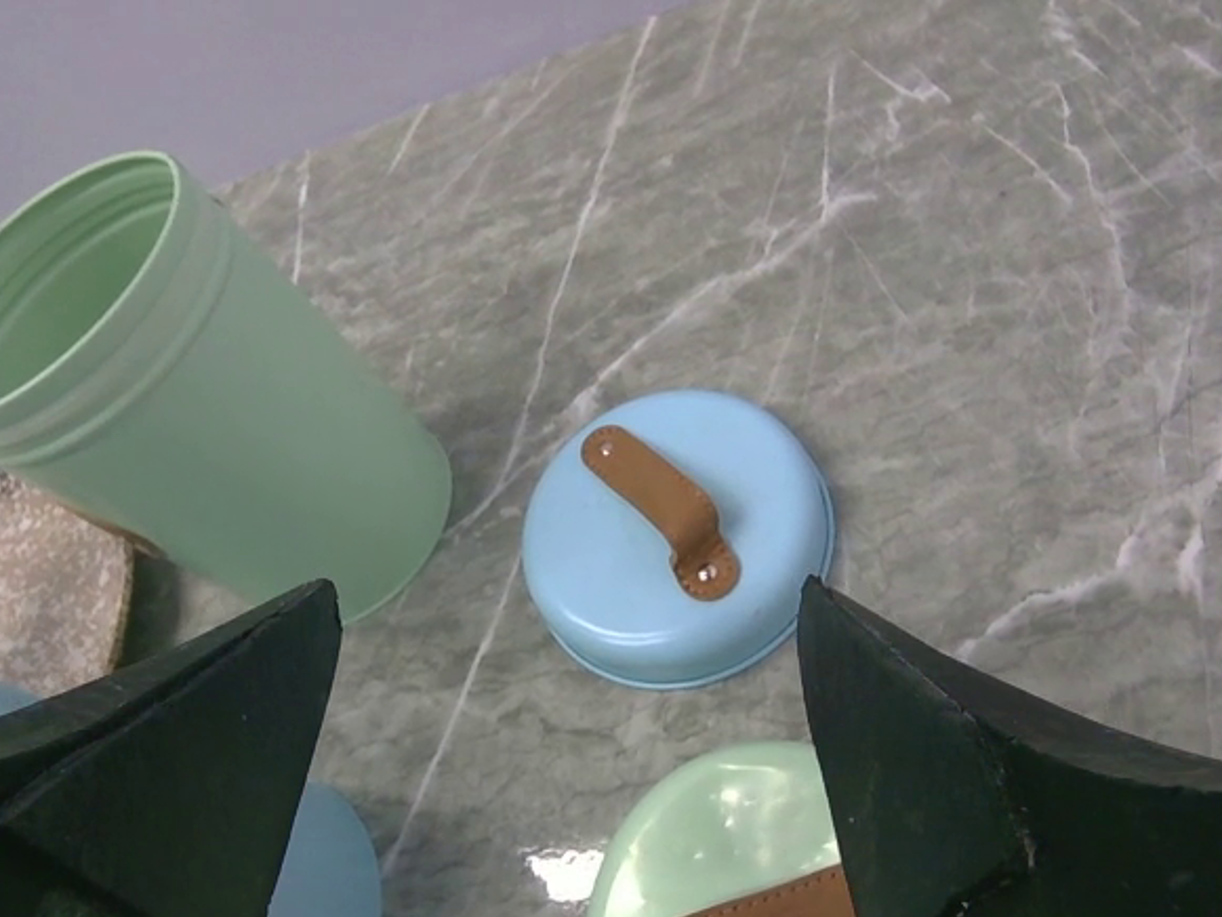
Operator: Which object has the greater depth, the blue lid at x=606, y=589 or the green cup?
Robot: blue lid
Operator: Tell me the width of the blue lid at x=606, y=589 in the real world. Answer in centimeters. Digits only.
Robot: 10.4
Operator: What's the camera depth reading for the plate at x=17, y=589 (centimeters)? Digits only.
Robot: 41.8
